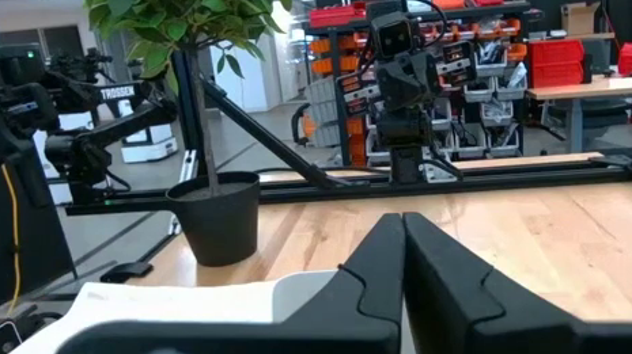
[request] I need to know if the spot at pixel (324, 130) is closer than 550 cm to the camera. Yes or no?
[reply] Yes
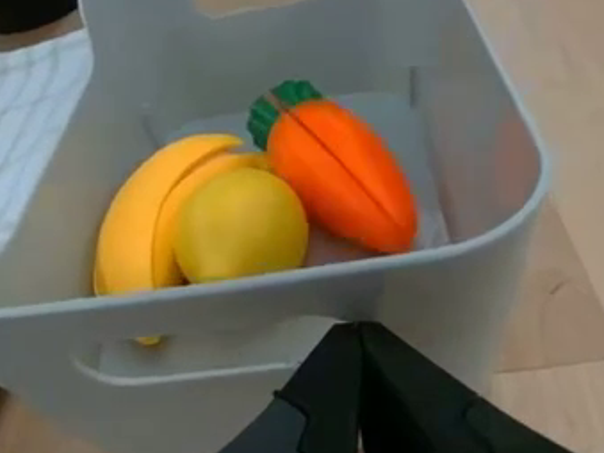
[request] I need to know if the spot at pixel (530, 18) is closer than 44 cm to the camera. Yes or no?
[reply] Yes
